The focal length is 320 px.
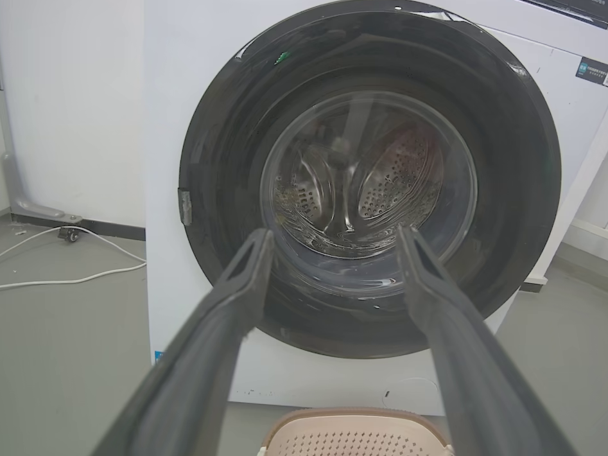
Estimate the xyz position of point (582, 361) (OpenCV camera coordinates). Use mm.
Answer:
(870, 425, 883)

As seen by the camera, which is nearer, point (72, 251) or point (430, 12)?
point (430, 12)

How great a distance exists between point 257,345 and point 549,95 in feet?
1.925

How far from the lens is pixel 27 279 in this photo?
0.917 meters

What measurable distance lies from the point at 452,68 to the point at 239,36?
0.247 meters

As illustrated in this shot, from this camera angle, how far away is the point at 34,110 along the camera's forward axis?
38.76 inches

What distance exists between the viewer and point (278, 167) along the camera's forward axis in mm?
446

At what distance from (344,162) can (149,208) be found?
0.936ft

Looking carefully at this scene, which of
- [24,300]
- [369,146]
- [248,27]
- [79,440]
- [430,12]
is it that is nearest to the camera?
[430,12]

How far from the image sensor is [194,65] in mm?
381

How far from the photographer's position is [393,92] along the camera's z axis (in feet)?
1.201

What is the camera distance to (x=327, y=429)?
0.523 m

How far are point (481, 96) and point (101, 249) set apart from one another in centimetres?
115.7

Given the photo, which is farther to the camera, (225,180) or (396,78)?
(225,180)

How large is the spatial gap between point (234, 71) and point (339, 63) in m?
0.117

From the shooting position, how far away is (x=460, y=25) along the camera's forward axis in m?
0.297

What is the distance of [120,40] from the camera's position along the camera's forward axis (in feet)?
2.920

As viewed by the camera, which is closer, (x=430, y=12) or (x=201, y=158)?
(x=430, y=12)

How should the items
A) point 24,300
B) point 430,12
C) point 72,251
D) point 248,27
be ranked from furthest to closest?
point 72,251, point 24,300, point 248,27, point 430,12

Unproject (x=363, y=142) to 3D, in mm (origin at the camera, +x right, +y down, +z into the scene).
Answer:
(86, -125, 451)

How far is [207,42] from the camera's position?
37.0 cm

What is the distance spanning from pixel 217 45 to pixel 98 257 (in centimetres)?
91.3

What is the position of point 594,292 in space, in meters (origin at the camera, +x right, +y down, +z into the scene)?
(1.318, 0.300, 1.274)
